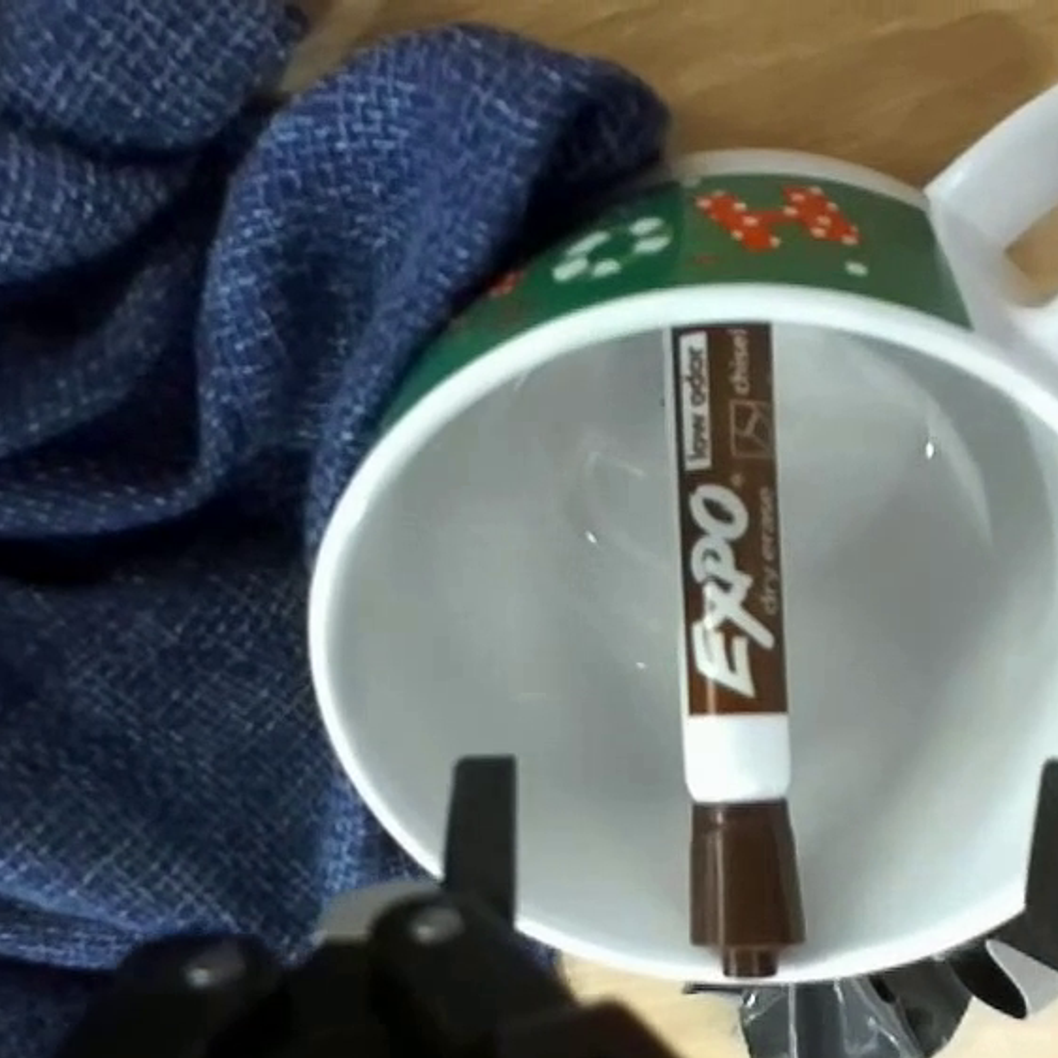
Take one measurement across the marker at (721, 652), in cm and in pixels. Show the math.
Real span ≈ 1.5 cm
Edges: (684, 654), (782, 649)
Span in pixels = √((782 − 684)² + (654 − 649)²) = 98 px
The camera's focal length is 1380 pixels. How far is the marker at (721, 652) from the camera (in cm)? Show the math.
Depth = focal length × real span / span in pixels = 1380 × 1.5 / 98 = 21.1 cm
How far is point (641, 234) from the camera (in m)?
0.174
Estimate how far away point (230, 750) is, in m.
0.264
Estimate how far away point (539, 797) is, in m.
0.228
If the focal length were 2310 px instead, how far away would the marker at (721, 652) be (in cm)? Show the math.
Depth = focal length × real span / span in pixels = 2310 × 1.5 / 98 = 35.4 cm
